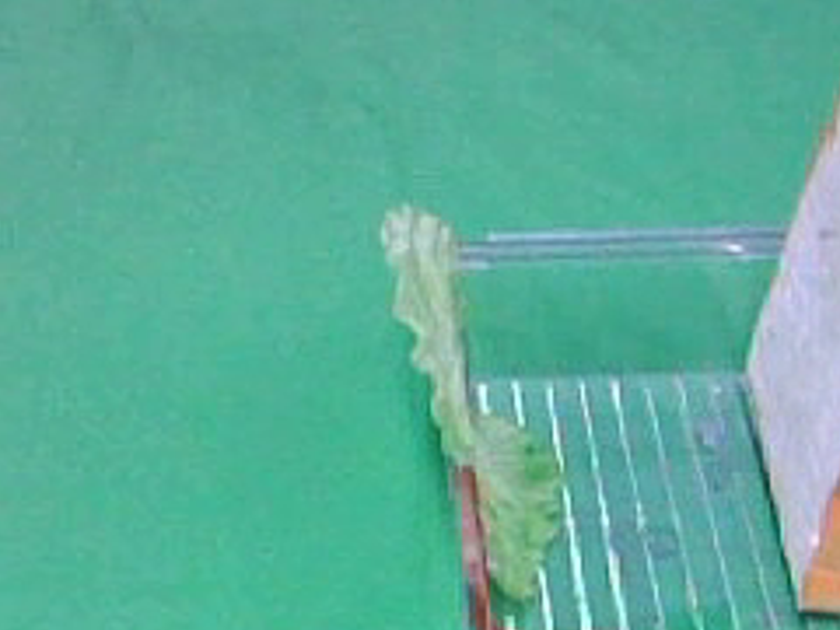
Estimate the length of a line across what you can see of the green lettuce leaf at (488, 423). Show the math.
Actual size: about 11.2 cm
Opposite edges: (408, 207), (540, 562)
Size in pixels = sqrt((540 - 408)^2 + (562 - 207)^2) = 379 px
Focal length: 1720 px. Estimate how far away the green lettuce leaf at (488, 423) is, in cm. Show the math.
Distance from the camera = focal length * actual size / size in pixels = 1720 * 11.2 / 379 = 50.8 cm
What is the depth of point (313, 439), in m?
0.56
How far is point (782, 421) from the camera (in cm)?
53.2
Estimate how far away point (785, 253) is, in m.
0.54
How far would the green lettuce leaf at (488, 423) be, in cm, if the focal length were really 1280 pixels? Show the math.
Distance from the camera = focal length * actual size / size in pixels = 1280 * 11.2 / 379 = 37.8 cm
